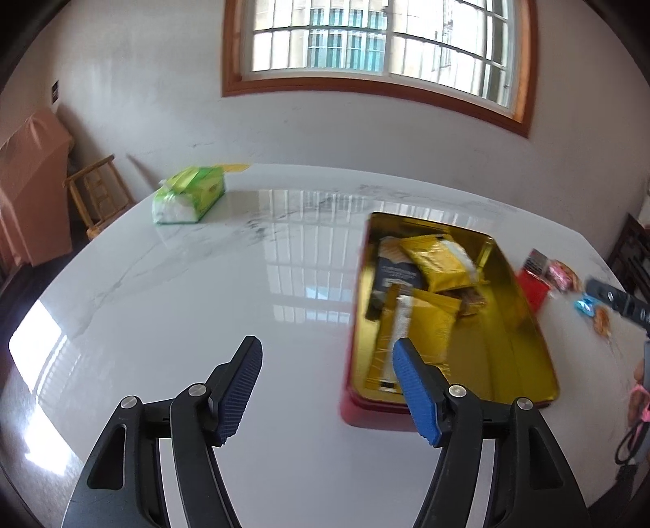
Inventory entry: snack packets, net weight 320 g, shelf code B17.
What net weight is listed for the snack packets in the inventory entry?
The listed net weight is 320 g.
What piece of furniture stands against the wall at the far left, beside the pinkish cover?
A wooden chair
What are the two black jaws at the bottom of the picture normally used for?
Gripping and picking up objects
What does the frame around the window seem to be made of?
Wood
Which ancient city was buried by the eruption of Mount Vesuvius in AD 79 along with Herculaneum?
Pompeii
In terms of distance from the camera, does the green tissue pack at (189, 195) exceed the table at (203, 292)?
yes
